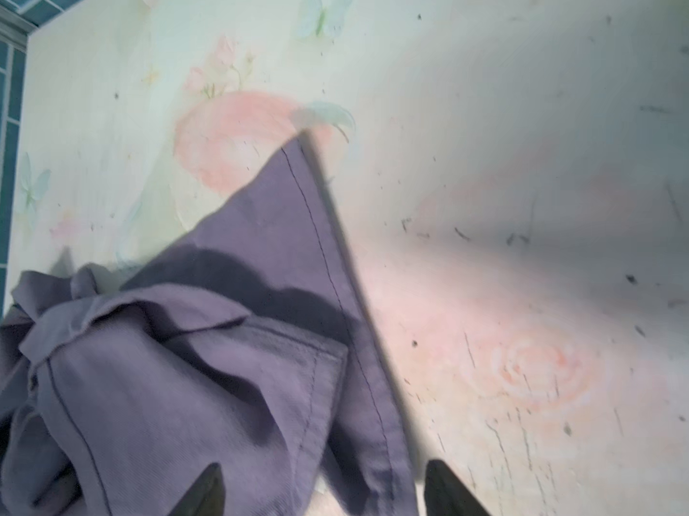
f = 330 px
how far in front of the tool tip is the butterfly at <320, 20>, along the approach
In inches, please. Approx. 8.3 inches.
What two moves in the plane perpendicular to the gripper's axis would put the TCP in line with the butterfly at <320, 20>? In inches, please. Right by 0.1 inches; up by 5.5 inches.
